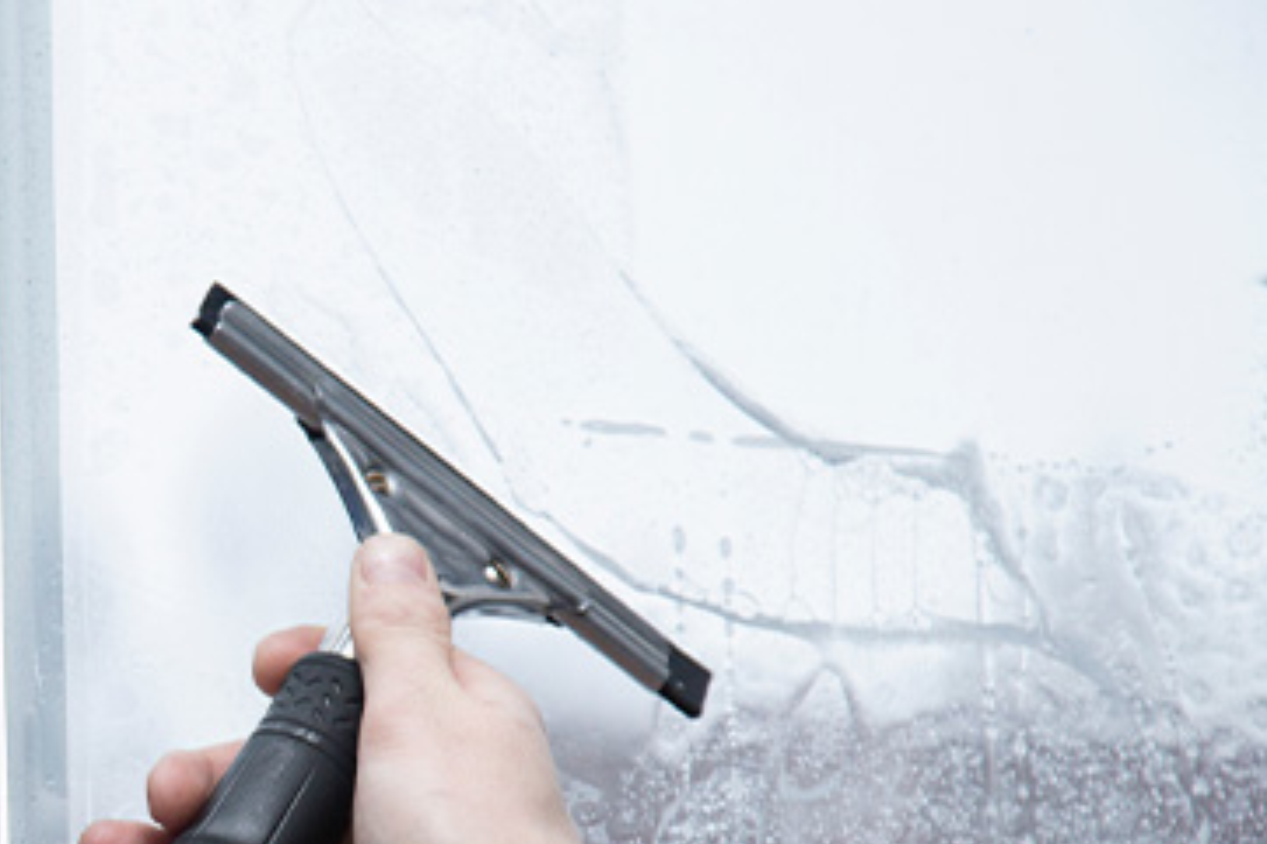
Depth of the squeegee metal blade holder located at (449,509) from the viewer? 86.3 centimetres
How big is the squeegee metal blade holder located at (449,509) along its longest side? 18.1 centimetres
